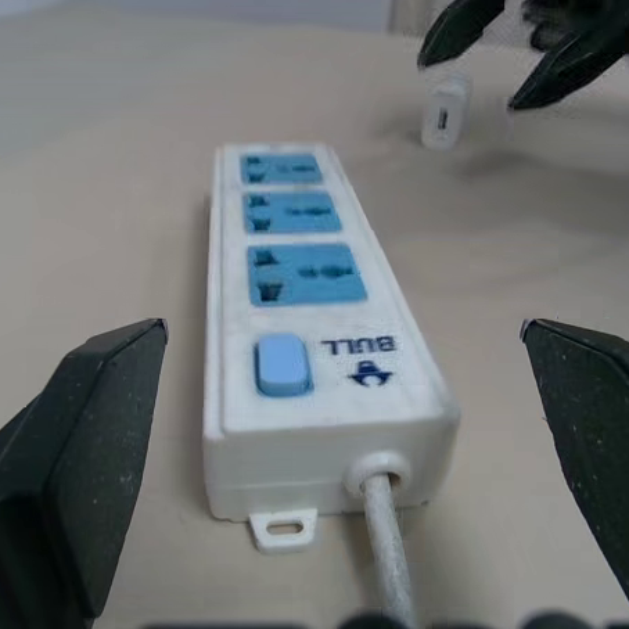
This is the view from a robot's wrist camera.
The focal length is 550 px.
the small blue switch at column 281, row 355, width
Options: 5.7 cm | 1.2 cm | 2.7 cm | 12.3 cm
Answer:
1.2 cm
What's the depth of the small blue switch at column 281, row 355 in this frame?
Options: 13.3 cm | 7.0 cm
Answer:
13.3 cm
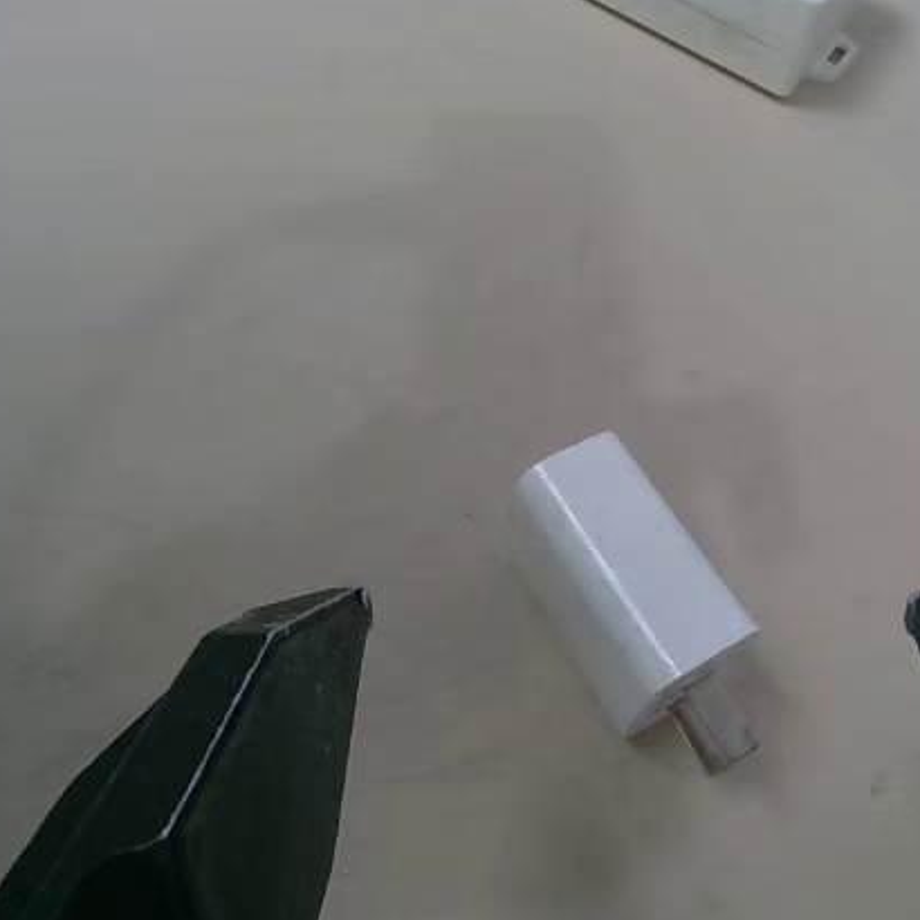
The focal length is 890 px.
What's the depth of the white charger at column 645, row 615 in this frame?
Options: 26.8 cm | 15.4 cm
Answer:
15.4 cm
